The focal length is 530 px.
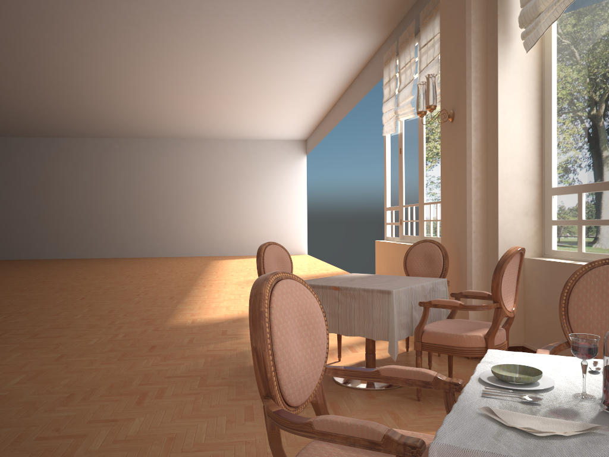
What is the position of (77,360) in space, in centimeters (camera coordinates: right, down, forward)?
(-181, 100, 419)

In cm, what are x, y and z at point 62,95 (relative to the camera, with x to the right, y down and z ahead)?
(-541, -312, 1180)

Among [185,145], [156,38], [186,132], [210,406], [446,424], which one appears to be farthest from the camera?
[185,145]

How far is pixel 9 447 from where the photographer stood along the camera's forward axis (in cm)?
255

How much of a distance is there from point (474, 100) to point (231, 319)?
11.4 feet

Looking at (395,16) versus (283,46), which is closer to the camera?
(395,16)

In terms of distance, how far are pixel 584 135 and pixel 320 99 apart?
30.7 ft

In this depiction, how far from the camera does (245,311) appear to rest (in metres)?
6.50

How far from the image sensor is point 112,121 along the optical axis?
1474 centimetres

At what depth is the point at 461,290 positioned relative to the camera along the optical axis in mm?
4243

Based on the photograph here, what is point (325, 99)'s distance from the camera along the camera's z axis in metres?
12.4

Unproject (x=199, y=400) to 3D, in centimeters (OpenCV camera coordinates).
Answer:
(-64, 101, 321)

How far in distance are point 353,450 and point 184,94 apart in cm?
1139

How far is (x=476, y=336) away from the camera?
9.79 feet

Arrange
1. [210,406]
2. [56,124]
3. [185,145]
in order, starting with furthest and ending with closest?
1. [185,145]
2. [56,124]
3. [210,406]

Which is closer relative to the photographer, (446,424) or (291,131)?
(446,424)

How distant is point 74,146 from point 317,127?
8181 mm

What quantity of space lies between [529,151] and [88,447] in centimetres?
349

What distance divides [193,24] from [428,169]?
4.09 m

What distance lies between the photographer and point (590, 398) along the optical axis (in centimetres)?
114

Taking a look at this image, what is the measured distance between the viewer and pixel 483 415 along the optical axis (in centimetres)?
106

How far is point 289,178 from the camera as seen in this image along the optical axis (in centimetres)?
1836

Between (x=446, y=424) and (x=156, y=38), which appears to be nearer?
(x=446, y=424)
